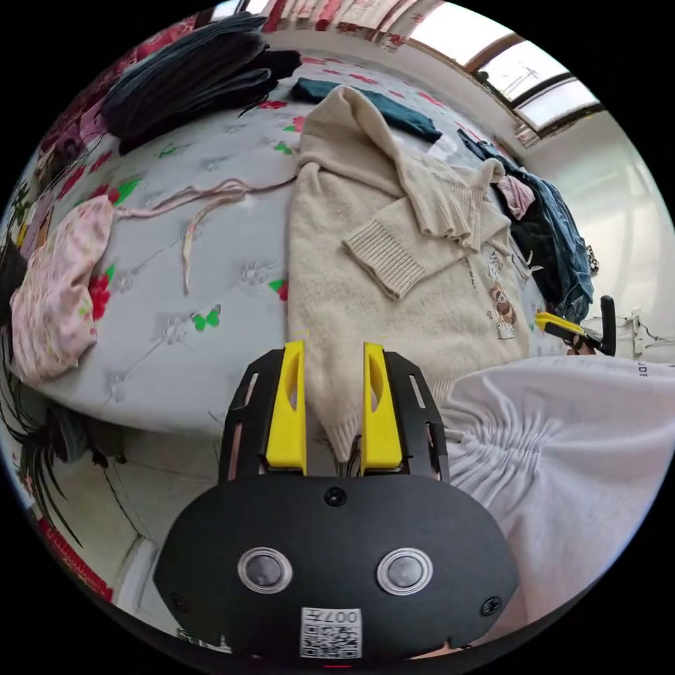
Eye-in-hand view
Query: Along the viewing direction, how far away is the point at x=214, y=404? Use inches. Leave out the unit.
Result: 7.0
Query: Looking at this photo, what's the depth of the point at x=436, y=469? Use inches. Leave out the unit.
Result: 2.3
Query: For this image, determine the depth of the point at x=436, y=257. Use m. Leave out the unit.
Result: 0.267
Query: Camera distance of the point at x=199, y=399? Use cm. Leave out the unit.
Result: 17.3
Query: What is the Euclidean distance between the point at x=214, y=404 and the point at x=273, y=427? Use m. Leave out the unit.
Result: 0.156
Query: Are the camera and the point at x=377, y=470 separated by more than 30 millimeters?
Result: Yes.
